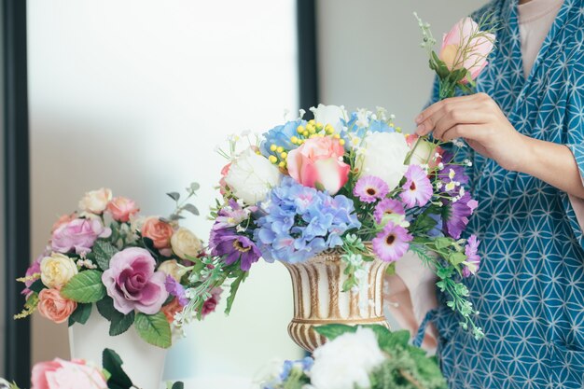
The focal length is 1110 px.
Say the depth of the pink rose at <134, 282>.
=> 5.6 feet.
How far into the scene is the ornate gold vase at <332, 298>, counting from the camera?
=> 4.8 feet.
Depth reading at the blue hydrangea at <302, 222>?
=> 4.5 feet.
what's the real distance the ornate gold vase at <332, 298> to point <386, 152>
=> 0.7 feet.
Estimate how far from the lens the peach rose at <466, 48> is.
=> 4.8 feet.
